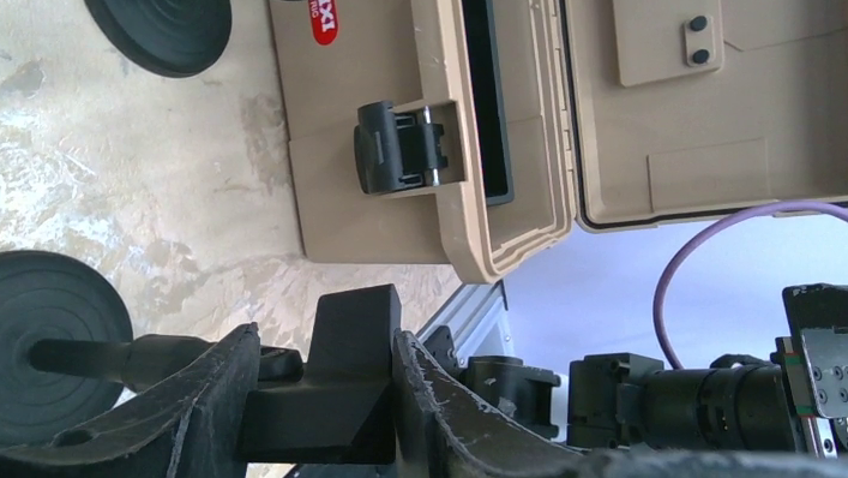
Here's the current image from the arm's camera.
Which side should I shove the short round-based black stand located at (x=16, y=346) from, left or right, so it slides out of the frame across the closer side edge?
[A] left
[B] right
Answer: B
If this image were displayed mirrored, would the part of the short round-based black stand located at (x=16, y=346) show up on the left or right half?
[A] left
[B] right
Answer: B
